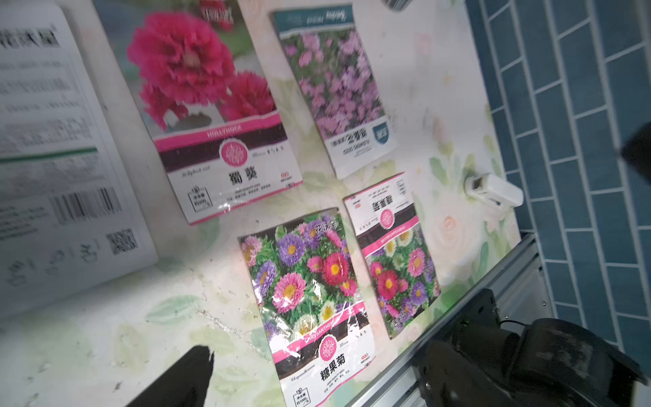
Q1. to point at the flower bag at (317, 33) how must the gripper move in left right and up down
A1. left by 0.001 m, then up by 0.145 m

Q2. What distance along the pointing axis separates the jaws from the seed bag at (380, 208)?
A2. 0.197 m

Q3. Side offset from my fingertips to the seed bag at (380, 208)?
A3. right by 0.079 m

Q4. In gripper-forward terms, how far away is the flower bag at (317, 33) from the tips?
A4. 0.250 m

